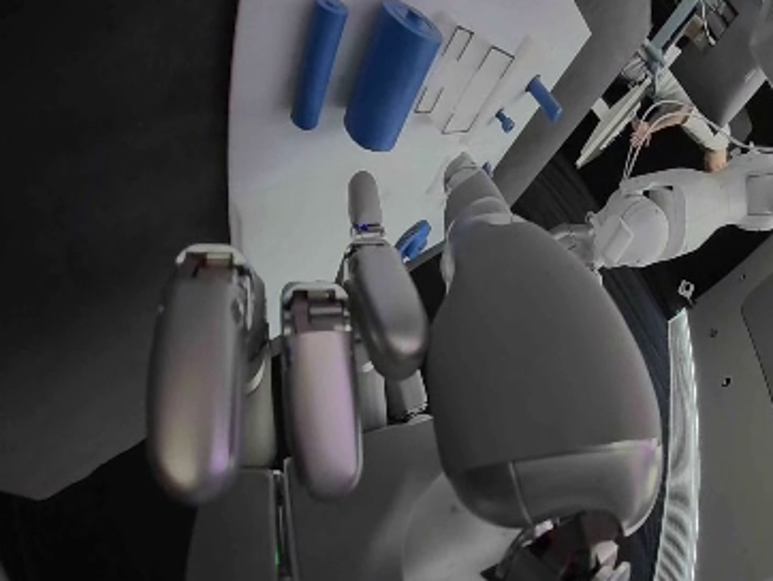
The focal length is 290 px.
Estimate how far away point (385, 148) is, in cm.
15.8
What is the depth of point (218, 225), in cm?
14.6
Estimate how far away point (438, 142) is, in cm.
26.6
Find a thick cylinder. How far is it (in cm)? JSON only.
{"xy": [404, 45], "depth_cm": 11.6}
